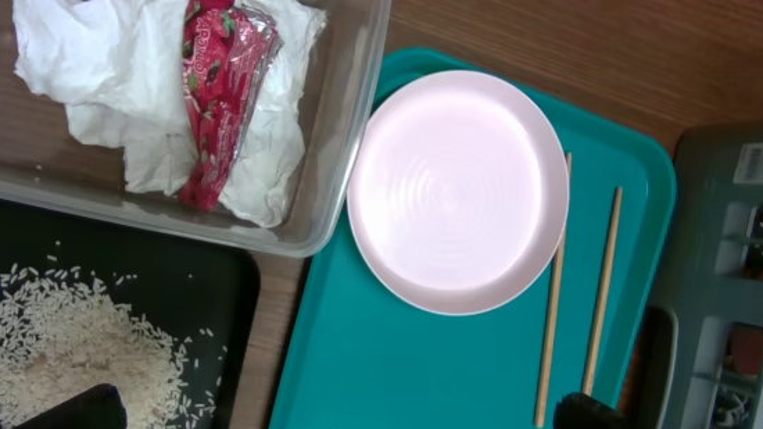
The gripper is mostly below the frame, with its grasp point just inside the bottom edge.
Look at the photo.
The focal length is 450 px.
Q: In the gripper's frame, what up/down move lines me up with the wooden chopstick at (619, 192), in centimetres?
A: It's 5.7 cm down.
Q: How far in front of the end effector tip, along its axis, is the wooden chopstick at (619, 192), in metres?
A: It's 0.314 m.
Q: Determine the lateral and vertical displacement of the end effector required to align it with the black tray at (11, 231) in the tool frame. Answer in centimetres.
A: It's 21.6 cm to the left and 4.5 cm down in the gripper's frame.
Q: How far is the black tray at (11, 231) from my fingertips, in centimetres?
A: 29.7 cm in a straight line.
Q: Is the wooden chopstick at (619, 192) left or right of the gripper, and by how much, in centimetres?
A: Looks like 24.9 cm to the right.
